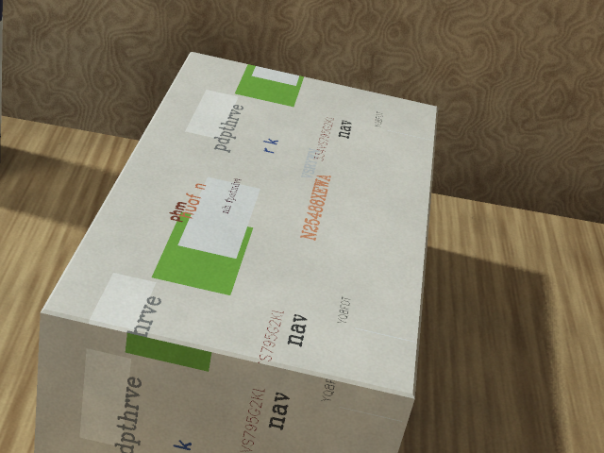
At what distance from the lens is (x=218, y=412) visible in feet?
0.928

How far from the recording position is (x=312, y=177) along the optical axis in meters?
0.349

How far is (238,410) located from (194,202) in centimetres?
7.3

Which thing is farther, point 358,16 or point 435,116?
point 358,16

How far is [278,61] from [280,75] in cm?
11.8

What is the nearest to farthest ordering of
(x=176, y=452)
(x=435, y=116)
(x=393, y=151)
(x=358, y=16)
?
(x=176, y=452) < (x=393, y=151) < (x=435, y=116) < (x=358, y=16)

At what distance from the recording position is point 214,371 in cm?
27.5

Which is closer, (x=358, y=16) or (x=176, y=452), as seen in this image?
(x=176, y=452)

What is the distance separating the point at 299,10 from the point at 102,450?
274 millimetres

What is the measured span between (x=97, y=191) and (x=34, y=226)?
0.036 meters

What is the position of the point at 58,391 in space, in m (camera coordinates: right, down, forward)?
(-0.066, 0.045, 0.287)

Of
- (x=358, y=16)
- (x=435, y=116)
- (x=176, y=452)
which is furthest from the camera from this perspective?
(x=358, y=16)

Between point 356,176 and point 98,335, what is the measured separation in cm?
11.6

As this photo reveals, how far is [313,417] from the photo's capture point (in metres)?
0.279

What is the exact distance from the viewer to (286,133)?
0.371 m

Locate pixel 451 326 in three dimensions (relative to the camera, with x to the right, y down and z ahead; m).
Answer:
(0.057, 0.038, 0.402)

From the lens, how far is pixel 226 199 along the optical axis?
33.0 cm

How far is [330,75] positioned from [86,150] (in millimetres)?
133

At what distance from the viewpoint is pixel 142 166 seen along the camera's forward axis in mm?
337

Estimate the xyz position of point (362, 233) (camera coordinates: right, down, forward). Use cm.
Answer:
(1.9, 0.2, 32.7)

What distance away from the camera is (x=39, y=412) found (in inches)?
11.52

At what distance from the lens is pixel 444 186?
55.7 centimetres

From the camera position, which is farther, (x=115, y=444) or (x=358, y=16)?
(x=358, y=16)
